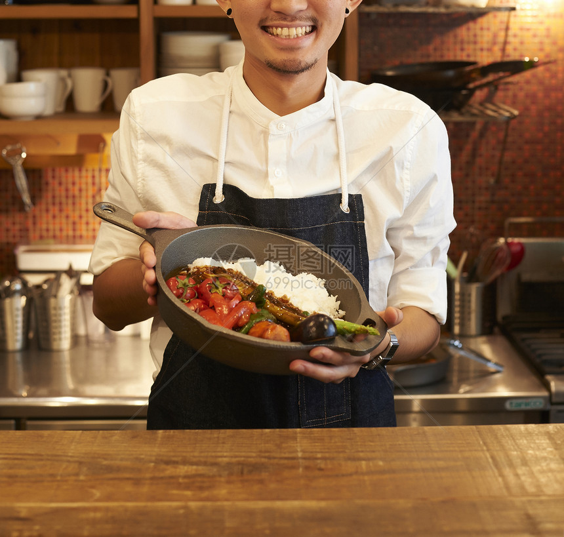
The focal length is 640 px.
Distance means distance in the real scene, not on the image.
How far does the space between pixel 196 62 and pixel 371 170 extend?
977 millimetres

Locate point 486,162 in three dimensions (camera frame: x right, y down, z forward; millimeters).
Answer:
(809, -420, 2527)

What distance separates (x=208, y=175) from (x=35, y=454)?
0.71 metres

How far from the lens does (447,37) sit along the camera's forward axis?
2406 millimetres

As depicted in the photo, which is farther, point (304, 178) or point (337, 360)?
point (304, 178)

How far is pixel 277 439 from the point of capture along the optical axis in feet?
2.57

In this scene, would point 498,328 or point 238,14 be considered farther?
point 498,328

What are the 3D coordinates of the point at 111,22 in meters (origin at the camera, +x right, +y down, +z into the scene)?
(-0.61, -0.89, 2.31)

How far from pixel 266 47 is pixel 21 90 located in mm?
1184

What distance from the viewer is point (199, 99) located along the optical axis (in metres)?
1.33

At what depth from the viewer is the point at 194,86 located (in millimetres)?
1353

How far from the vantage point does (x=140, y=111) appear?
1309mm

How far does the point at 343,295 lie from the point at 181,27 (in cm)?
159

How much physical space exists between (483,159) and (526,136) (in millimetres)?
192

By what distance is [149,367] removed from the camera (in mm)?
2135

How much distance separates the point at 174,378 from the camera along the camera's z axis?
4.18 feet

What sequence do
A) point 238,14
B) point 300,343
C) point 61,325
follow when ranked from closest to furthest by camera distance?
1. point 300,343
2. point 238,14
3. point 61,325

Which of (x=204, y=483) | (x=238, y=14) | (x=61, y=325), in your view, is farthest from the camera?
(x=61, y=325)

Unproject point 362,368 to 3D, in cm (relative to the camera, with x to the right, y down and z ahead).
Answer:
(16, 20, 130)

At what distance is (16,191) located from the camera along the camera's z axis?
2.52 metres

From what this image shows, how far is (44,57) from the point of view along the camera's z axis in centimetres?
234

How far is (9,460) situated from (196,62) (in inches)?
62.0

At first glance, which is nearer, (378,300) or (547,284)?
(378,300)
